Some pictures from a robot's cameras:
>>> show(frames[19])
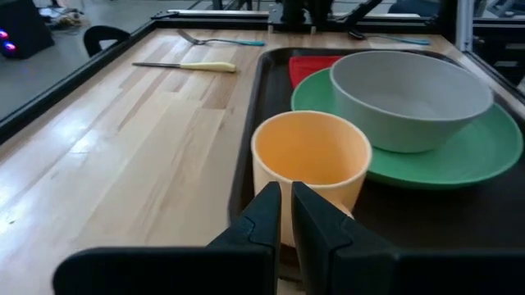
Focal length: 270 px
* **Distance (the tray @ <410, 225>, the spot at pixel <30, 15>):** 395 cm
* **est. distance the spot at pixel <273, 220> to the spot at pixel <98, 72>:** 58 cm
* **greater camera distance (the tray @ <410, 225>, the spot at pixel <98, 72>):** the spot at pixel <98, 72>
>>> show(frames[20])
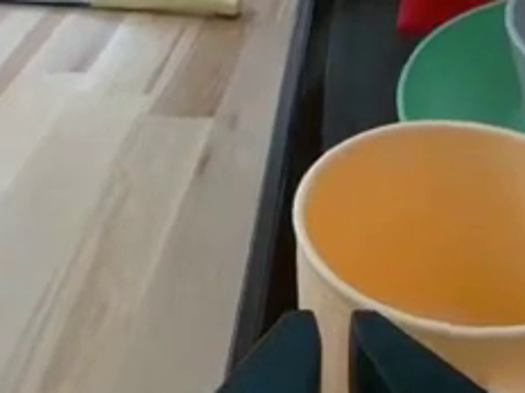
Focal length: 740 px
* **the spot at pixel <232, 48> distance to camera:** 48 cm
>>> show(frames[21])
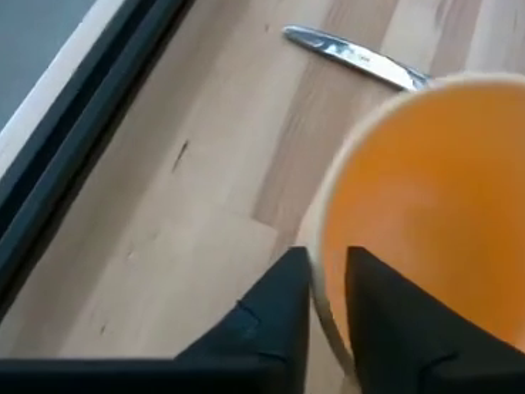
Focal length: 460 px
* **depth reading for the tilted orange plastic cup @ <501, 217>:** 14 cm
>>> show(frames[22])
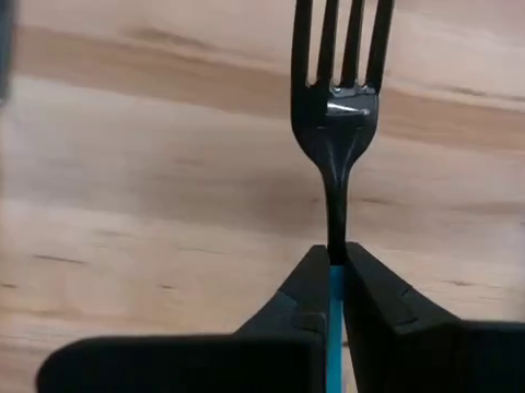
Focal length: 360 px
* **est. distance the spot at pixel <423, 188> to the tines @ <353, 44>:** 7 cm
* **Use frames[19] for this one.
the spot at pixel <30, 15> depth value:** 279 cm
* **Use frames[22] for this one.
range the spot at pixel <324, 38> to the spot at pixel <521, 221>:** 12 cm
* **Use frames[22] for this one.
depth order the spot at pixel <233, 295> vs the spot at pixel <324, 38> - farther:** the spot at pixel <233, 295>
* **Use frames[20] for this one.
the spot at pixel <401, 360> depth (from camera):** 9 cm
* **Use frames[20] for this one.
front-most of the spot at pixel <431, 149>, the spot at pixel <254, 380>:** the spot at pixel <254, 380>
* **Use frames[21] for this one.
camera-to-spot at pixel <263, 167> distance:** 21 cm
